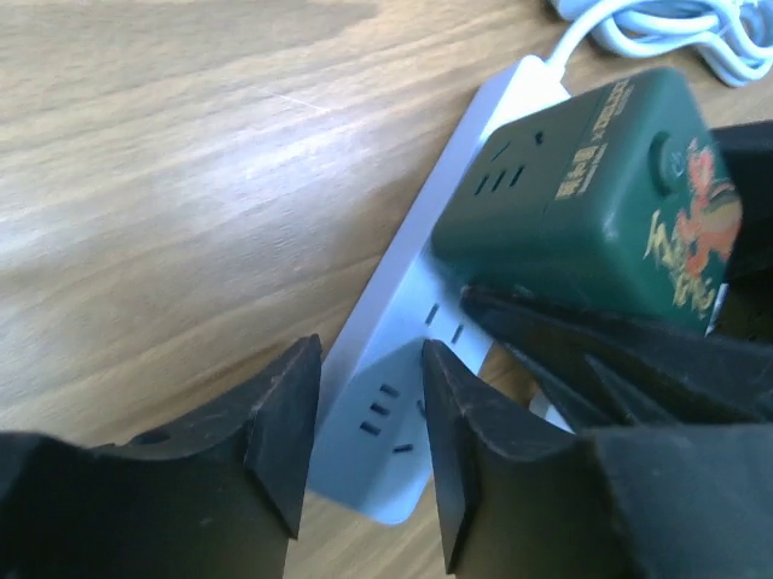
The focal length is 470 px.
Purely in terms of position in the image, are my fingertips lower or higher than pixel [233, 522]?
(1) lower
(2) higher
(2)
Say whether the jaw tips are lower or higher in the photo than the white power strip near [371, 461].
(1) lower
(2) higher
(2)
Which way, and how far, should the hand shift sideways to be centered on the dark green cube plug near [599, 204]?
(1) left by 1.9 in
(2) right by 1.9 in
(2)
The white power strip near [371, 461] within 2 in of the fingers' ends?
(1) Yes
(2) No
(1)
